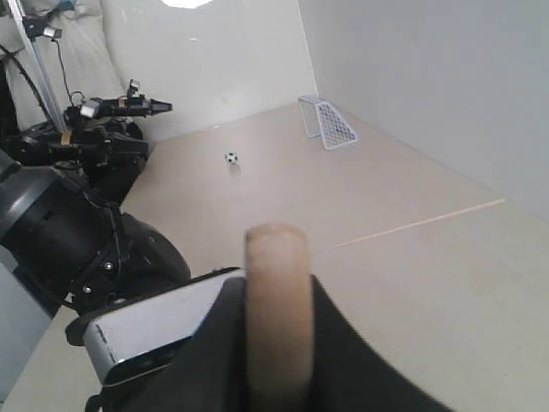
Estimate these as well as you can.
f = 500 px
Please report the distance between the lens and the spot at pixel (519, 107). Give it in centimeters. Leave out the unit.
65.2
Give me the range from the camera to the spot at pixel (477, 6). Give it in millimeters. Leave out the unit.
678
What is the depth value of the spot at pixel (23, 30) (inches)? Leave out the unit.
47.6
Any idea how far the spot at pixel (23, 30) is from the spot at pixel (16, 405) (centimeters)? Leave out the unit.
96.2
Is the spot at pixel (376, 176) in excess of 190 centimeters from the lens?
no
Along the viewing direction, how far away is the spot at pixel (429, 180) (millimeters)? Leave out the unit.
903
